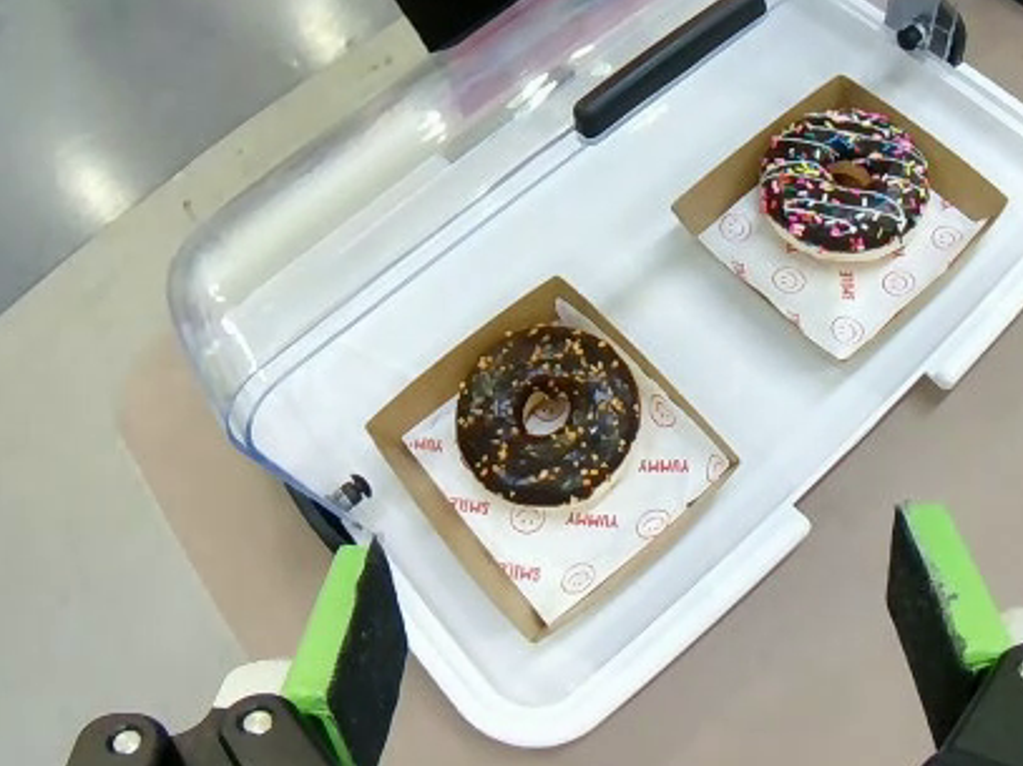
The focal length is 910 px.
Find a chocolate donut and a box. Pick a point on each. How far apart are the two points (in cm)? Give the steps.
Chocolate donut: pixel (549, 360), depth ~ 44.3 cm
Box: pixel (431, 390), depth ~ 46.2 cm
Difference across the image ~ 6.6 cm
Depth difference = 46.2 - 44.3 = 1.9 cm
Straight-line distance = sqrt(difference across the image**2 + depth difference**2) = sqrt(6.6**2 + 1.9**2) = 6.9 cm
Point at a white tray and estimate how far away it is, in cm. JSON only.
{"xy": [594, 222], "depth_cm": 52.4}
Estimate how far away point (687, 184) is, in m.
0.53
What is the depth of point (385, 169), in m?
0.34
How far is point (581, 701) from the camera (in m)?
0.38
